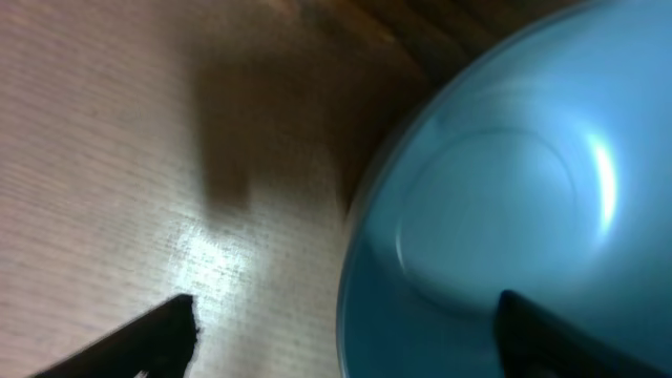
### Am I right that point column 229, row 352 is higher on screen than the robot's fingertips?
No

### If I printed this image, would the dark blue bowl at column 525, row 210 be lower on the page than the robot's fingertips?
No

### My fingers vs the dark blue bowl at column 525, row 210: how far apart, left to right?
Right by 89mm

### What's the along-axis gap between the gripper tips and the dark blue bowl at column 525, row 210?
Around 69mm

